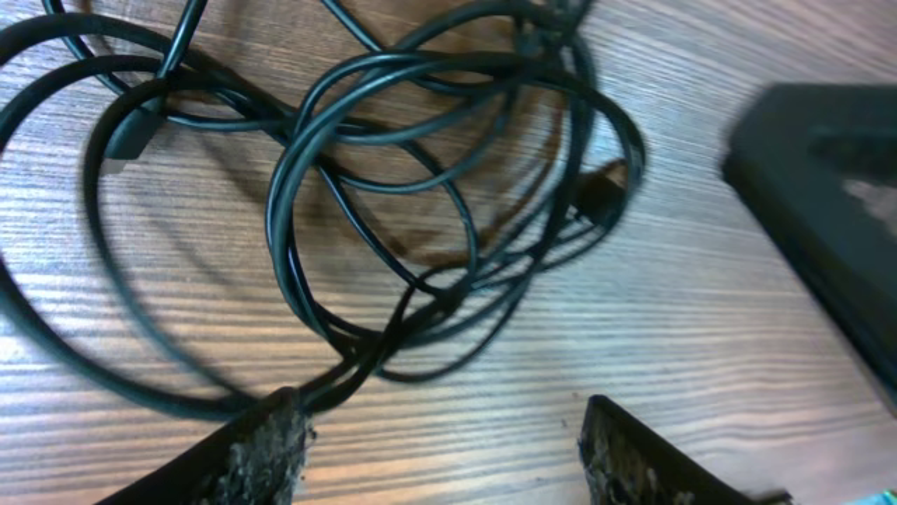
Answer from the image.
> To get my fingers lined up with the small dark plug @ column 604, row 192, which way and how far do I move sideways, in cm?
6.2 cm to the right
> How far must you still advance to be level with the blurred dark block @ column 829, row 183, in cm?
Approx. 1.0 cm
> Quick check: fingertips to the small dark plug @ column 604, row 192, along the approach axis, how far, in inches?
Approx. 4.0 in
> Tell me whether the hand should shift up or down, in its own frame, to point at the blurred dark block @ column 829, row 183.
Up
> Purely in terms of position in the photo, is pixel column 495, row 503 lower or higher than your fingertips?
Lower
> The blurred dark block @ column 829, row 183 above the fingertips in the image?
Yep
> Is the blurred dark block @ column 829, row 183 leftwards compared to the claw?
Nope
